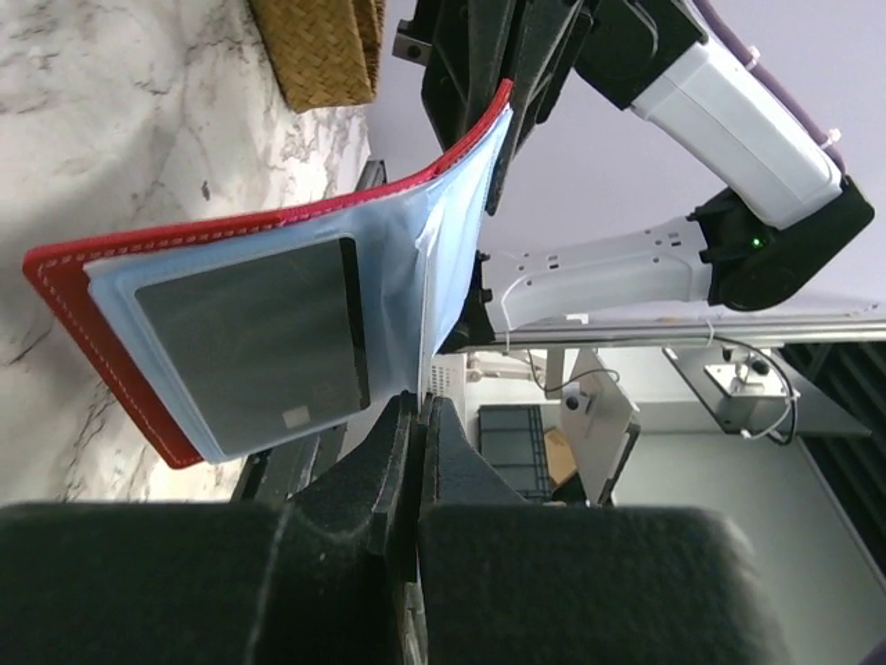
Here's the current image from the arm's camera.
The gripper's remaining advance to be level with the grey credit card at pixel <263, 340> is 2 centimeters.
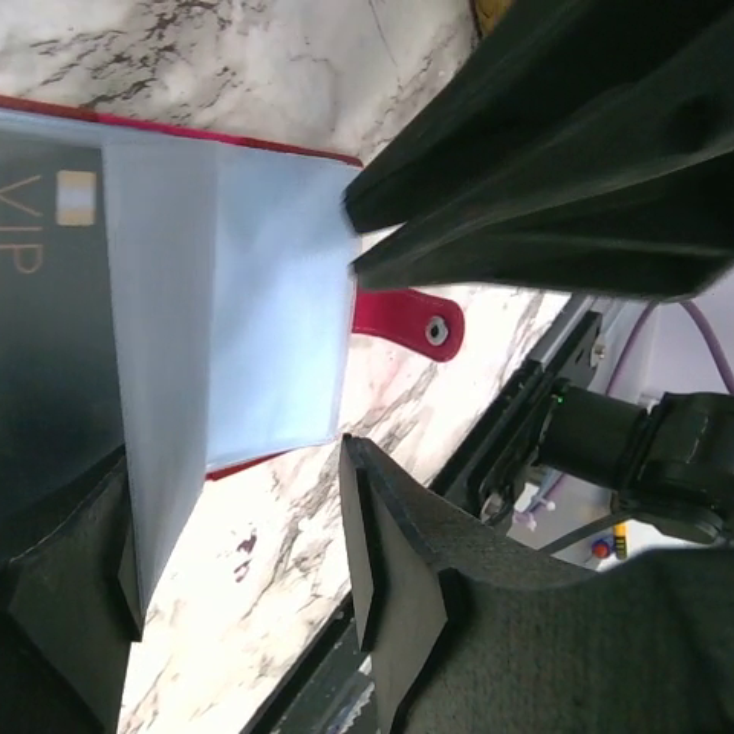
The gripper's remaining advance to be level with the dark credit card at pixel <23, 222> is 2 centimeters.
